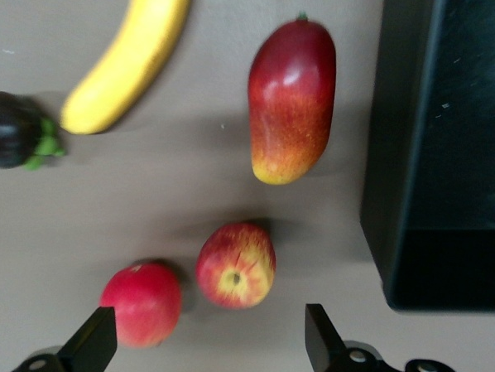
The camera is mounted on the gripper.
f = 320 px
**Question:** A box must be placed so both the apple and the banana are to its left in the image. Which one should it sit just beside, the apple or the banana?
**Answer:** The apple

**Question:** If a wiper moved leftward across the whole photo, which would it pass later, the apple or the banana?
**Answer:** The banana

